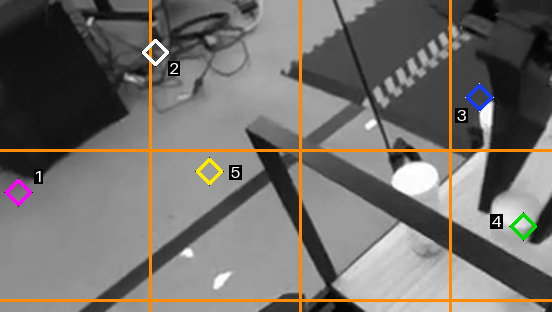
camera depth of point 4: 25 cm.
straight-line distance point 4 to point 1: 227 cm.
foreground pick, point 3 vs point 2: Point 3.
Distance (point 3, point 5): 93 cm.
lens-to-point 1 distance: 227 cm.
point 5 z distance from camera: 201 cm.
